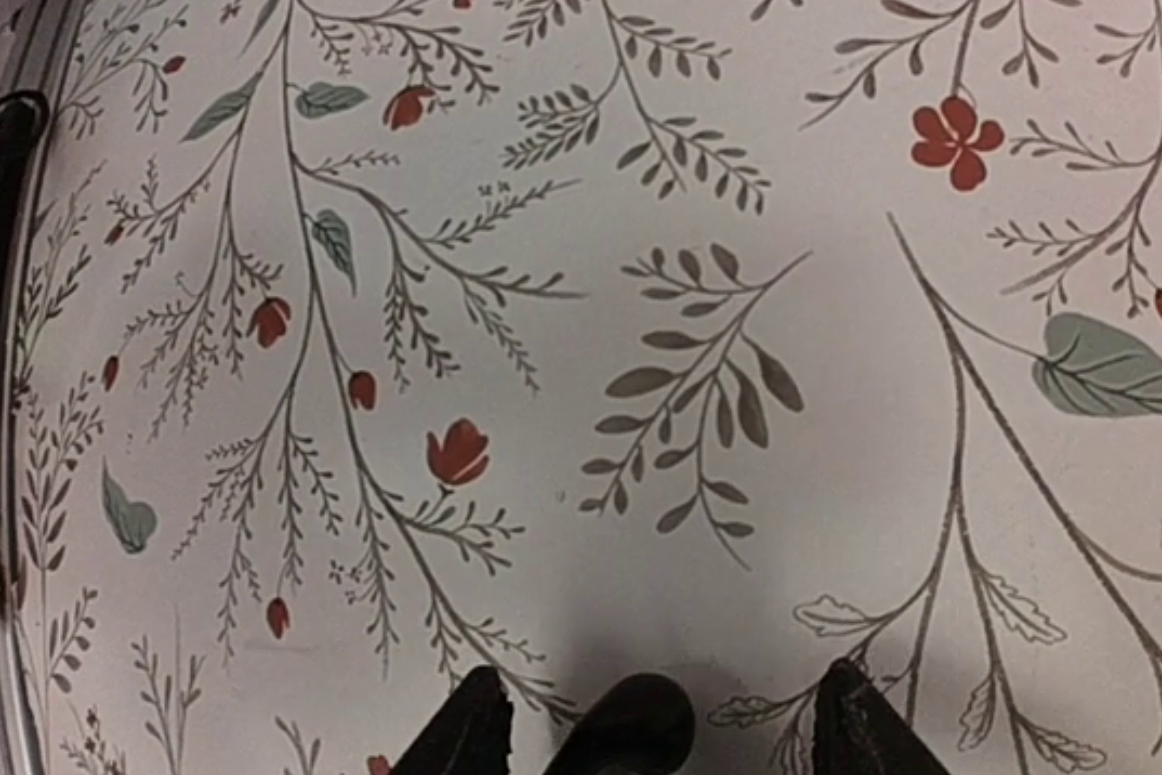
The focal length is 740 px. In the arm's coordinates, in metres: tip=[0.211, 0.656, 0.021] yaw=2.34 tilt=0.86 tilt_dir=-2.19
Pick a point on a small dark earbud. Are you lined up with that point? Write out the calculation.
Small dark earbud: pixel (639, 728)
Where the gripper would land, going straight down: (662, 694)
Gap right in the picture ≈ -0.003 m
Gap up in the picture ≈ -0.004 m
Picture right, in the arm's axes = (cos(yaw), sin(yaw)) = (cos(2.34), sin(2.34)) = (-0.696, 0.718)
Picture up, in the arm's axes = (-sin(yaw), cos(yaw)) = (-0.718, -0.696)
Move = gap right × picture right + gap up × picture up = -0.003 × (-0.696, 0.718) + (-0.004) × (-0.718, -0.696) = (0.005, 0.001) m
Goal = tip + move = (0.211, 0.656) + (0.005, 0.001) = (0.216, 0.657) m
Distance to move = √(0.005² + 0.001²) = 0.005 m
Lined up (within 0.02 m)? 0.005 < 0.02, so yes
